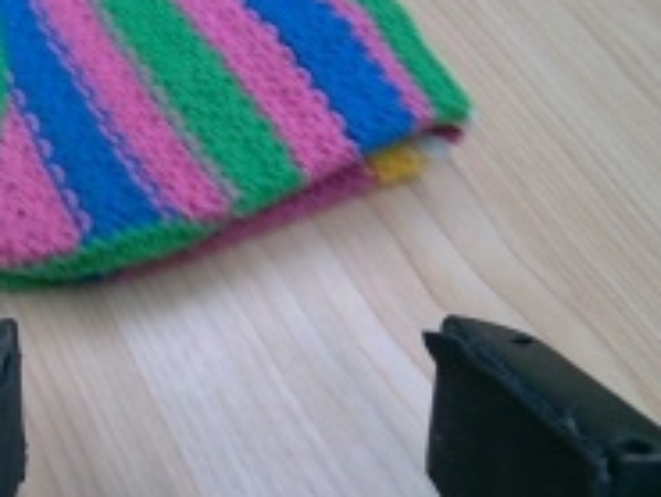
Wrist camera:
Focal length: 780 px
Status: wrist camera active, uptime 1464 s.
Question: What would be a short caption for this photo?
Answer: Striped knit near a black gripper

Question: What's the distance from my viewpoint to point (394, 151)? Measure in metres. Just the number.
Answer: 0.190

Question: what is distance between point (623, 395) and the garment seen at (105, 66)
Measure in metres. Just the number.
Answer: 0.137

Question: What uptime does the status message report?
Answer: The reported uptime is 1464 s.

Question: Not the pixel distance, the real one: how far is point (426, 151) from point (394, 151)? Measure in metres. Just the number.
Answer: 0.015

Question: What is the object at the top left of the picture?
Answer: It is a striped knitted fabric item in pink, blue and green.

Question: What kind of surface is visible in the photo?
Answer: It is a light-coloured surface with a wood-grain pattern.

